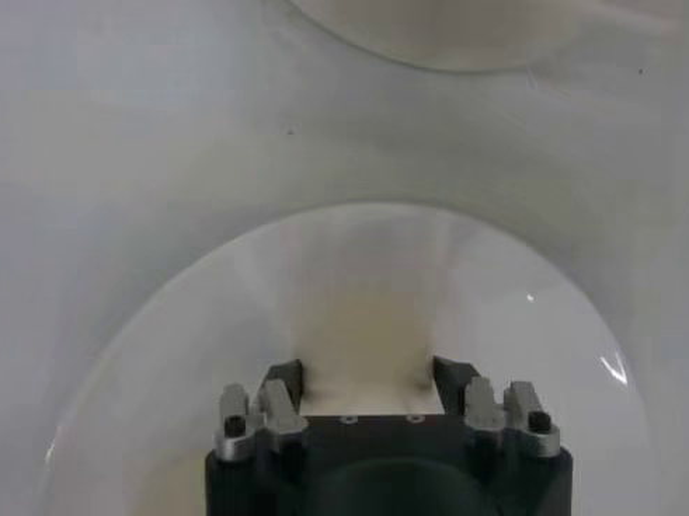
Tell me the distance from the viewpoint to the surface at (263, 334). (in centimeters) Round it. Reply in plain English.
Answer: From the viewpoint of this photo, the surface at (263, 334) is 22 cm away.
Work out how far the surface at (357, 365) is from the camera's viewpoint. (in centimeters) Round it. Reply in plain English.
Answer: Seen from the camera, the surface at (357, 365) lies at a depth of 23 cm.
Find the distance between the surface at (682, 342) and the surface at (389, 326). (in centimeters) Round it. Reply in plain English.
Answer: The estimated distance from the surface at (389, 326) to the surface at (682, 342) is 20 cm.
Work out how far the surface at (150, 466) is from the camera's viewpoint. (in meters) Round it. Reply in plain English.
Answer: The z-distance from the camera to the surface at (150, 466) is 0.21 m.
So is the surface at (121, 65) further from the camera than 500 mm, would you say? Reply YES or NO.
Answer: NO.
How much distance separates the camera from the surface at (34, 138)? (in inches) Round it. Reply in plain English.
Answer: The surface at (34, 138) is at a depth of 8 in.
